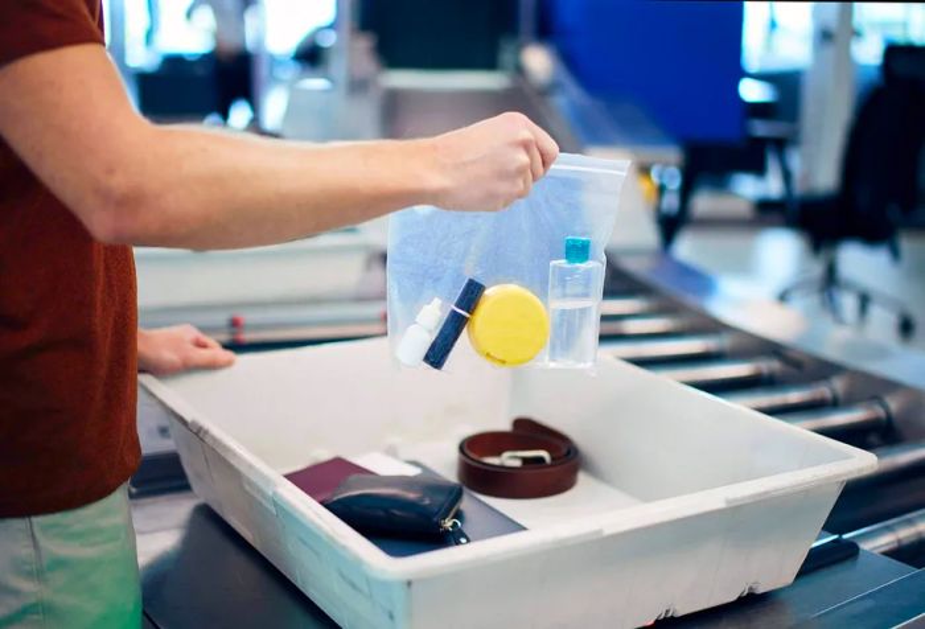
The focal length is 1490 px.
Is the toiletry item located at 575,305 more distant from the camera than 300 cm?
no
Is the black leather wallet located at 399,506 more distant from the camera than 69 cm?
yes
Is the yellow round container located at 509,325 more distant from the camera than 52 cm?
yes
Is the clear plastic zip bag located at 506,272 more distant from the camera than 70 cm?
yes
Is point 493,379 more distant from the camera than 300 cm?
no
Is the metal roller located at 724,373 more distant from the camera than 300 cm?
no
